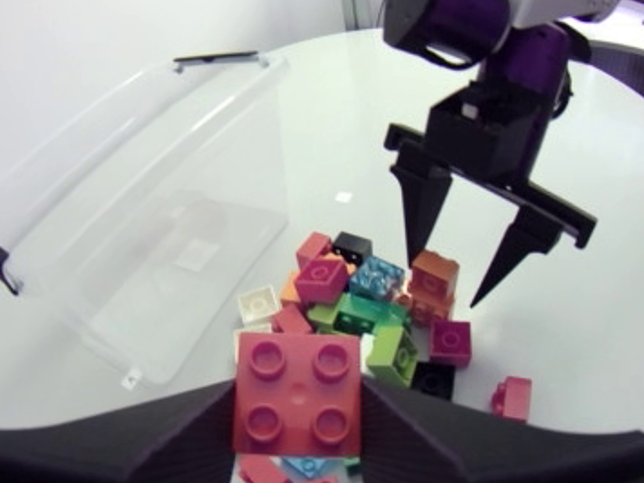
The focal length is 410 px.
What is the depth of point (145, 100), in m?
0.398
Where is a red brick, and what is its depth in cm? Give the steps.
Location: (299, 398)
Opposite edges: (296, 331), (296, 456)
Apparent size = 456 - 331 = 125 px
Actual size: about 3.1 cm
Depth = focal length * actual size / apparent size = 410 * 3.1 / 125 = 10.2 cm
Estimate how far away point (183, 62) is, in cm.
37.1
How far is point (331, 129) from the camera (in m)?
0.563
